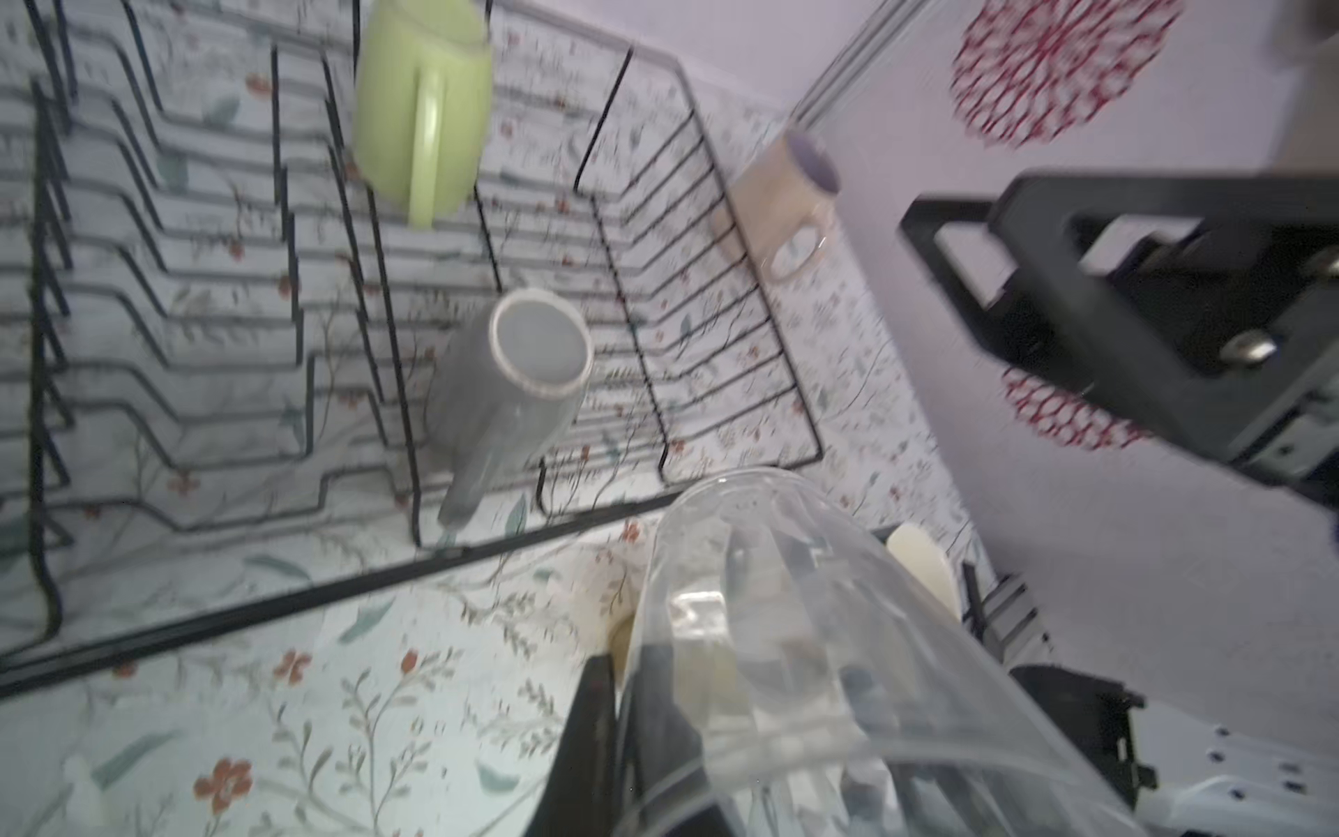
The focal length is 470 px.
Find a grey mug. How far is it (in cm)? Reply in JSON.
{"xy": [513, 370], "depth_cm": 20.6}
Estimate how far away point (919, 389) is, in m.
0.724
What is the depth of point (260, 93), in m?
0.322
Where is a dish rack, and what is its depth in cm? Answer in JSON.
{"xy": [230, 309], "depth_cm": 26.9}
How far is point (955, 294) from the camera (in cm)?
19.6
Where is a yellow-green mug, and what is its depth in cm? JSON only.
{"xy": [425, 59], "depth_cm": 24.7}
